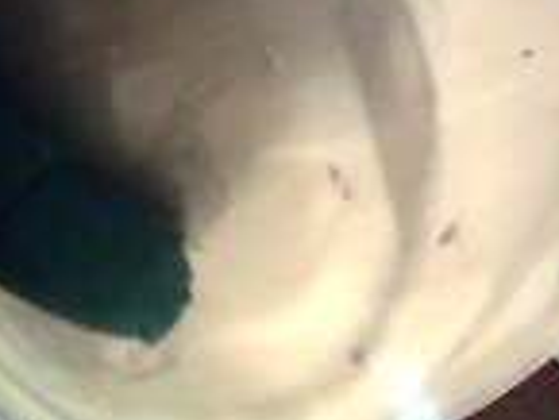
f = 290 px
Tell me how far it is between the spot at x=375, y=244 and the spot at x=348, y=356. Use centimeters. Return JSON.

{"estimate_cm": 5}

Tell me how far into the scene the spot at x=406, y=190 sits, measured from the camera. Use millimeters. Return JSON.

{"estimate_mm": 62}

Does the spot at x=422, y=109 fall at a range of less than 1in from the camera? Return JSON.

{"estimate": false}

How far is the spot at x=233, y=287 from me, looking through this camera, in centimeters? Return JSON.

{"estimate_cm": 7}

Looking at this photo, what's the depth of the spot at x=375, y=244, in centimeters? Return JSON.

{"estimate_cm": 7}

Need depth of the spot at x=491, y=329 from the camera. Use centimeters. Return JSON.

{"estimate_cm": 11}

